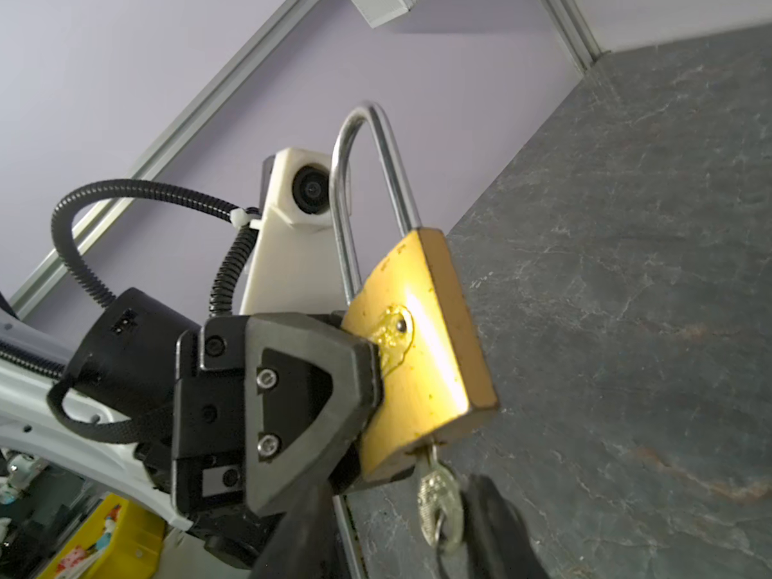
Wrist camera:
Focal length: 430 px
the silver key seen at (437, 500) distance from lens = 84 millimeters
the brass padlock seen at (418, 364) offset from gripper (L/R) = 6 millimeters right
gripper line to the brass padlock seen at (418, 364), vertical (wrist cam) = 19 millimeters up
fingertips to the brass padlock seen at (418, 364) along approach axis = 19 millimeters
